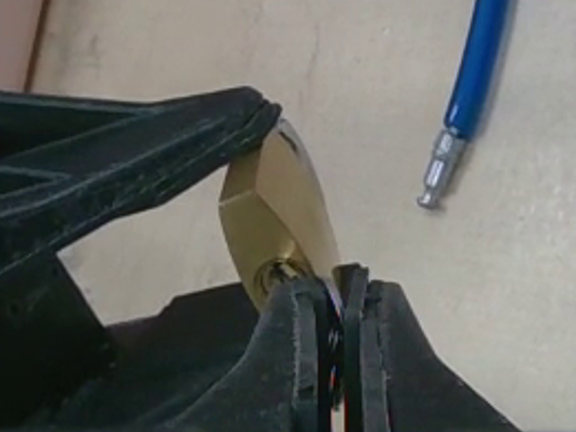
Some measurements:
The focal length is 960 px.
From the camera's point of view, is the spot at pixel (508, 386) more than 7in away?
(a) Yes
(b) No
(a) Yes
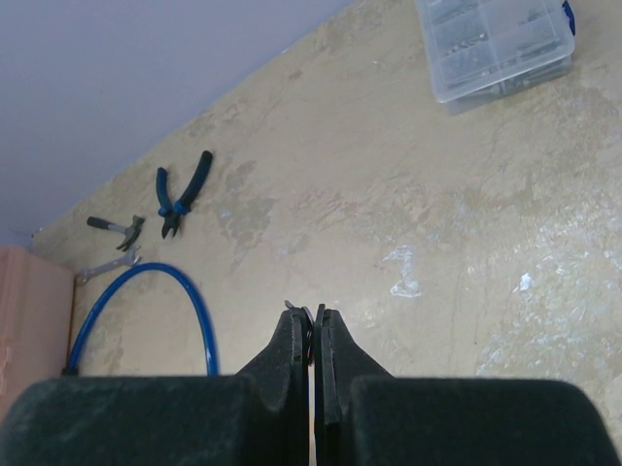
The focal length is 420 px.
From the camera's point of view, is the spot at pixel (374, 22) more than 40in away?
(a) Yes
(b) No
(b) No
